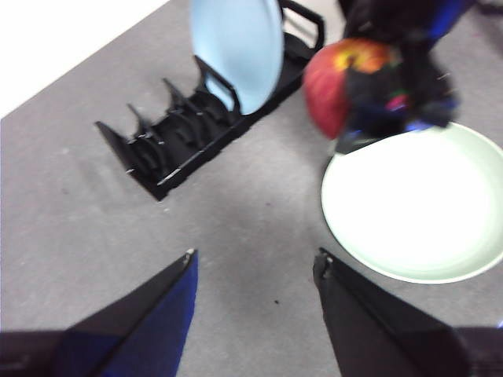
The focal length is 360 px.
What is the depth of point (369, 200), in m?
0.423
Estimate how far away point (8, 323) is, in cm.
46.9
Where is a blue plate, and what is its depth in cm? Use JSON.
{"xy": [236, 33], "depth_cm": 49.5}
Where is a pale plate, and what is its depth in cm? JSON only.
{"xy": [413, 200], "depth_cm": 41.0}
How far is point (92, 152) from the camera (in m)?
0.587
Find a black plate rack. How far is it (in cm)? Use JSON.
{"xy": [167, 148], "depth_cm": 53.3}
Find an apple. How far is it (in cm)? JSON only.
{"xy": [324, 78], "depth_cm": 26.0}
